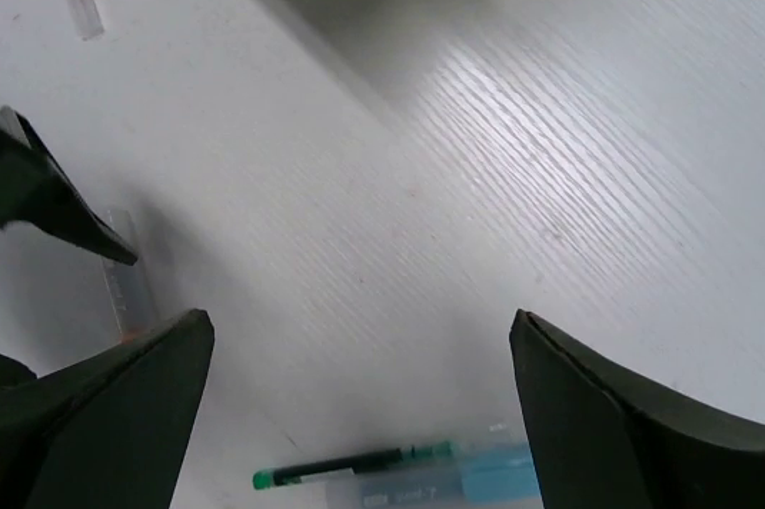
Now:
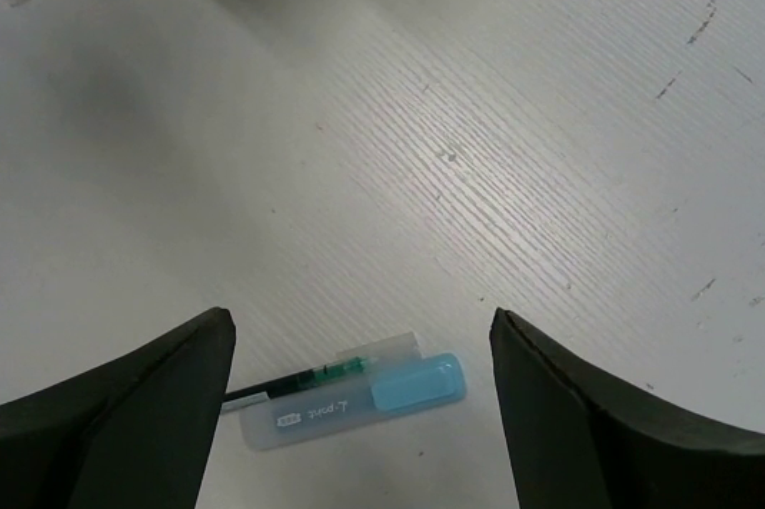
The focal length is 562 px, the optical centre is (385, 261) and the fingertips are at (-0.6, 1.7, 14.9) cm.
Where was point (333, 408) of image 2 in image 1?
[421, 493]
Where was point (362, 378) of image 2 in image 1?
[451, 464]
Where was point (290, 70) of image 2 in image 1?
[381, 129]
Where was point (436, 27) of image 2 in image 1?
[546, 88]
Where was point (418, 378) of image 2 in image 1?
[510, 470]
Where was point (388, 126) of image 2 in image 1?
[488, 198]
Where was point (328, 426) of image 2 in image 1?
out of view
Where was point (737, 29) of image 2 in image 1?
out of view
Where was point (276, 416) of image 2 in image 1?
[363, 495]
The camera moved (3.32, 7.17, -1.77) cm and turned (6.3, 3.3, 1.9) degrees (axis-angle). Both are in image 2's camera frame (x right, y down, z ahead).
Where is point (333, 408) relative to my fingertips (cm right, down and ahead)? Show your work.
In image 1: (421, 493)
Lens distortion: small
With the camera's turn undone = (421, 493) rotated by (-6.3, -3.3, -1.9) degrees = (399, 568)
Shift in y = 568 - 408 = 160 px
Pixels from centre = 568 - 261 = 307 px
Depth = (focal length · move down - pixels from centre · move ahead) / shift = (562 · 7.17 - 307 · (-1.77)) / 160 = (4029.54 - (-543.39)) / 160 = 4572.93 / 160 = 28.6 cm
Right of the camera = (x - centre x) · depth / focal length = (333 - 385) · 28.6 / 562 = -2.6 cm
Down from the camera = (y - centre y) · depth / focal length = (408 - 261) · 28.6 / 562 = 7.5 cm
From the fingertips = (right, down, depth) - fingertips = (-2.6, 7.5, 28.6) - (-0.6, 1.7, 14.9) = (-2.0, 5.8, 13.7) cm
Would the fingertips close on that exact spot? no
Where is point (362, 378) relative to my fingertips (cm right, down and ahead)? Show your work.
In image 1: (451, 464)
Lens distortion: small
With the camera's turn undone = (451, 464) rotated by (-6.3, -3.3, -1.9) degrees = (429, 534)
Shift in y = 534 - 378 = 156 px
Pixels from centre = 534 - 261 = 273 px
Depth = (focal length · move down - pixels from centre · move ahead) / shift = (562 · 7.17 - 273 · (-1.77)) / 156 = (4029.54 - (-483.21)) / 156 = 4512.75 / 156 = 28.9 cm
Right of the camera = (x - centre x) · depth / focal length = (362 - 385) · 28.9 / 562 = -1.2 cm
Down from the camera = (y - centre y) · depth / focal length = (378 - 261) · 28.9 / 562 = 6.0 cm
From the fingertips = (right, down, depth) - fingertips = (-1.2, 6.0, 28.9) - (-0.6, 1.7, 14.9) = (-0.6, 4.3, 14.0) cm
Would the fingertips close on that exact spot? no
